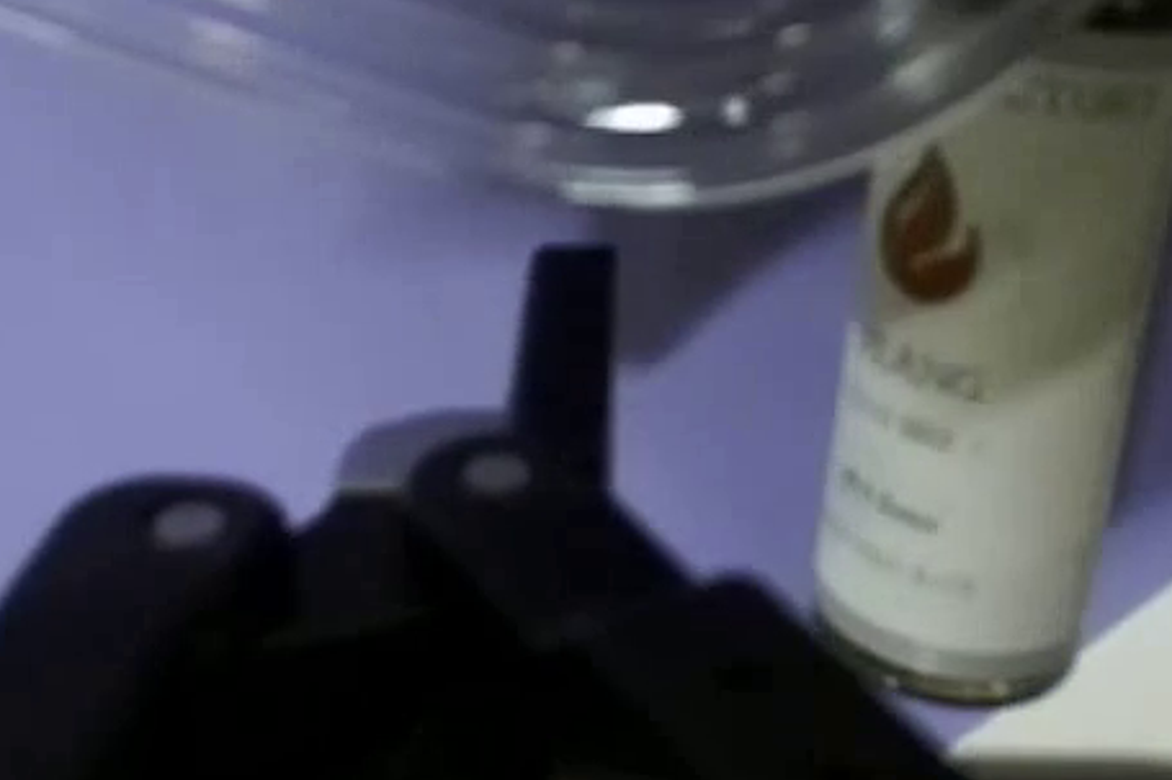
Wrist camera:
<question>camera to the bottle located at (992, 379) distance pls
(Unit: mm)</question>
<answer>160</answer>
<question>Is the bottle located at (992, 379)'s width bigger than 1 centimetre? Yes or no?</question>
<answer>yes</answer>
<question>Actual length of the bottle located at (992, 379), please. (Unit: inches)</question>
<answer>2</answer>
